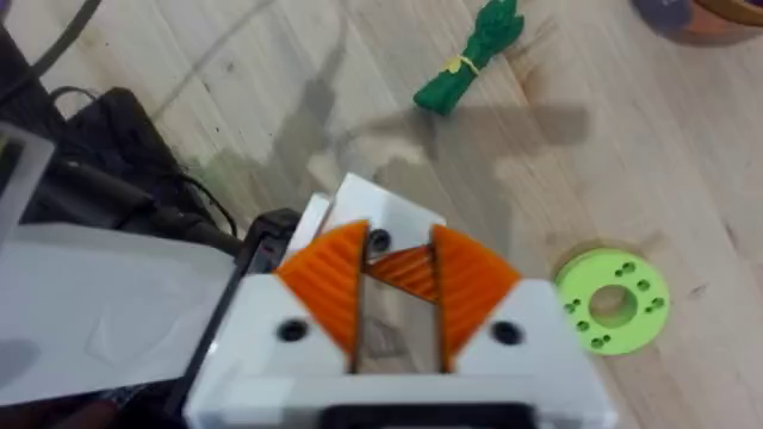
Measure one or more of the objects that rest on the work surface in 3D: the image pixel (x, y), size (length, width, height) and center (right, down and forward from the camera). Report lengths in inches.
lime green plastic disc: [641, 312], [3.6, 3.0, 0.8], [7.5, 2.7, 14.2] in

